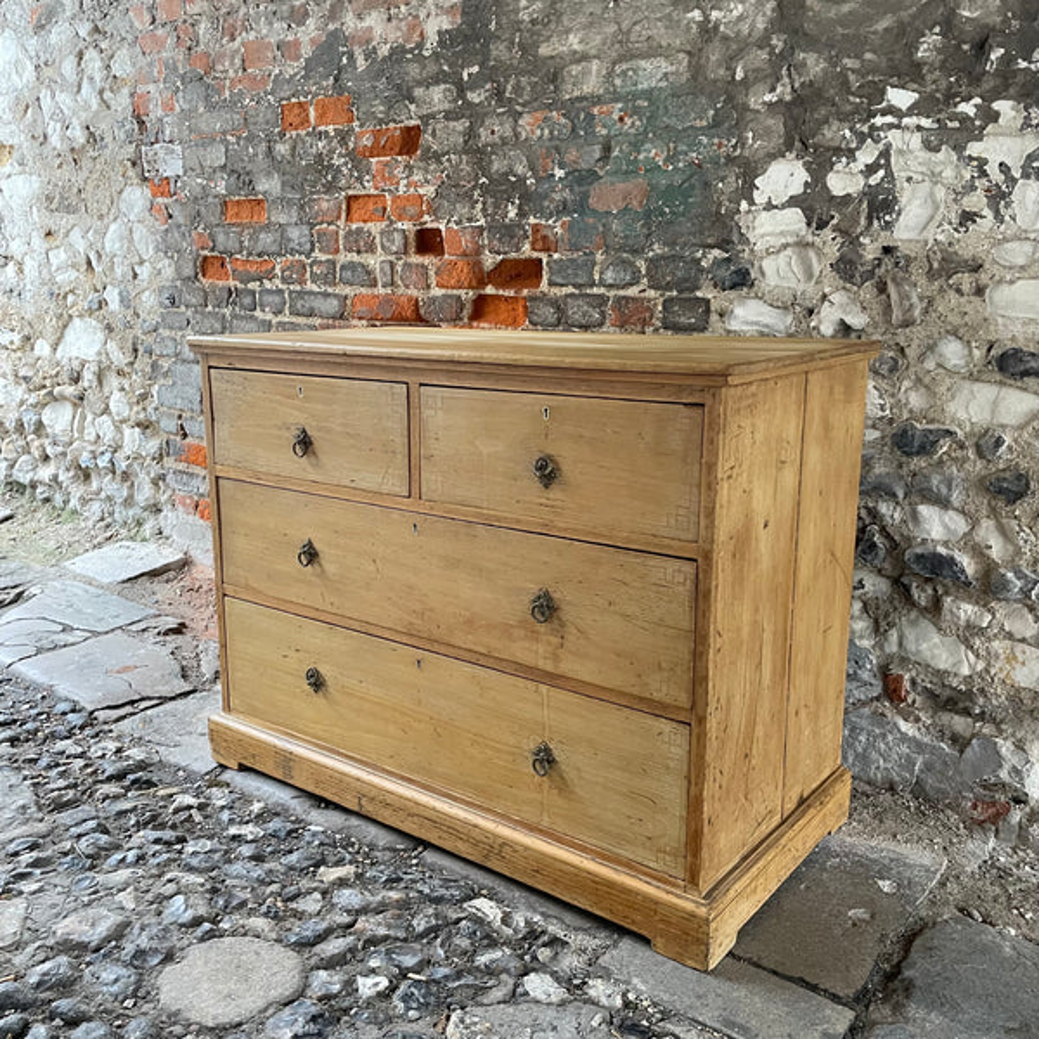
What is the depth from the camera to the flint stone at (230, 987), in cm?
184.6
